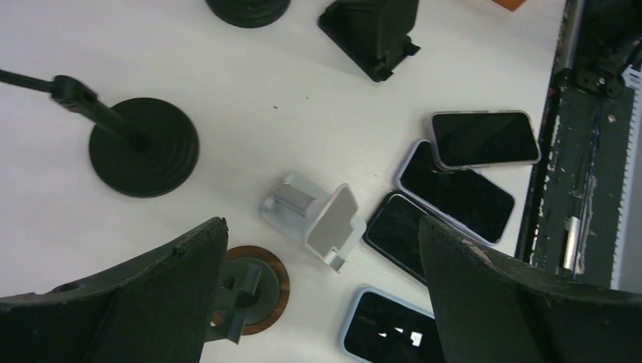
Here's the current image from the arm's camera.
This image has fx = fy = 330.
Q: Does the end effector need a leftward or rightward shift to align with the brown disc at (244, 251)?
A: Left
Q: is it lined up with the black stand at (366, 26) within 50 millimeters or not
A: No
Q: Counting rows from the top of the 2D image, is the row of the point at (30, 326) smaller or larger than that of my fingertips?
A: Larger
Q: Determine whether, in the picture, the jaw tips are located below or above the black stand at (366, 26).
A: Below
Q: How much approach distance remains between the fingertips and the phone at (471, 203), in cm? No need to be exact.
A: 15 centimeters
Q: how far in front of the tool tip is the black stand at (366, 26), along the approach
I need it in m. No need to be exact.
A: 0.35 meters
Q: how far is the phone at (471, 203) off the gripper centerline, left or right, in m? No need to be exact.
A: 0.18 meters right
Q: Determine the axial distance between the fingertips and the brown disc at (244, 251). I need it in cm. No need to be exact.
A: 9 centimeters
